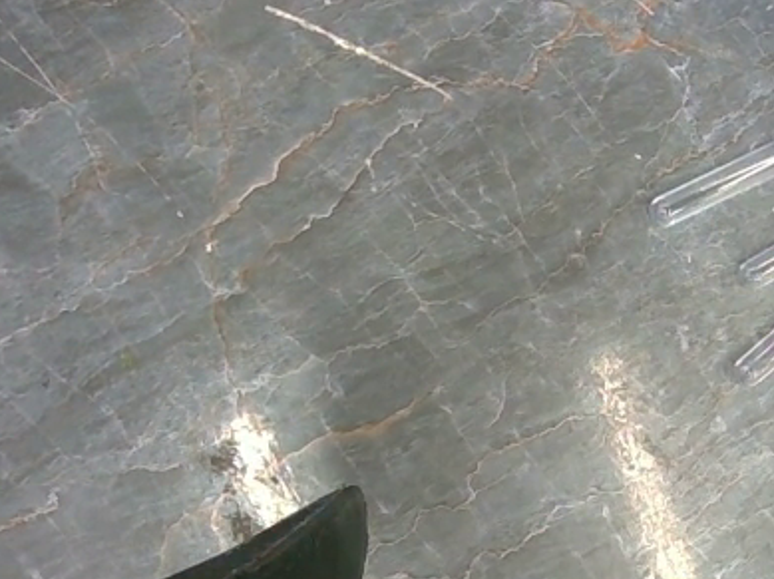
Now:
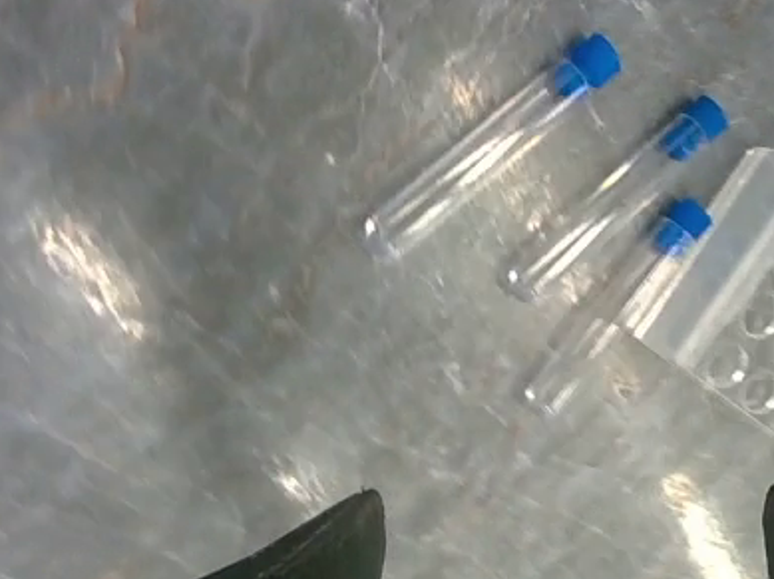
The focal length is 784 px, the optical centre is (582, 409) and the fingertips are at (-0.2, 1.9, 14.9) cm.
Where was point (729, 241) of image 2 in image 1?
out of view
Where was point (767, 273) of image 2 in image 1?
out of view
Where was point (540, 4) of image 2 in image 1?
out of view
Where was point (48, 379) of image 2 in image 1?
[422, 247]
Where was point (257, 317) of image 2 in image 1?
[562, 247]
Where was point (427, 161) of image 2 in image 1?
[699, 173]
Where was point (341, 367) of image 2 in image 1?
[607, 301]
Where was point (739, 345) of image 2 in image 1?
out of view
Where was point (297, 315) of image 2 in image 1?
[588, 254]
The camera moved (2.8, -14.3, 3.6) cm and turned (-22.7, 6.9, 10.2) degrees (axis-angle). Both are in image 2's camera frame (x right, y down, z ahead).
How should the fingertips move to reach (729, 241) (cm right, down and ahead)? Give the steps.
Same point in image 1: out of view, so can't triangulate
Depth by eye ≈ 24.5 cm
Right of the camera = (x - centre x) × depth / focal length = (729 - 582) × 24.5 / 784 = 4.6 cm
Down from the camera = (y - centre y) × depth / focal length = (241 - 409) × 24.5 / 784 = -5.2 cm
From the fingertips = (right, down, depth) - fingertips = (4.6, -5.2, 24.5) - (-0.2, 1.9, 14.9) = (4.8, -7.1, 9.6) cm
Between the fingers? no
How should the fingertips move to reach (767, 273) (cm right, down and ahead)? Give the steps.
Same point in image 1: out of view, so can't triangulate
Depth by eye ≈ 24.0 cm
Right of the camera = (x - centre x) × depth / focal length = (767 - 582) × 24.0 / 784 = 5.7 cm
Down from the camera = (y - centre y) × depth / focal length = (273 - 409) × 24.0 / 784 = -4.2 cm
From the fingertips = (right, down, depth) - fingertips = (5.7, -4.2, 24.0) - (-0.2, 1.9, 14.9) = (5.9, -6.1, 9.1) cm
Between the fingers? no
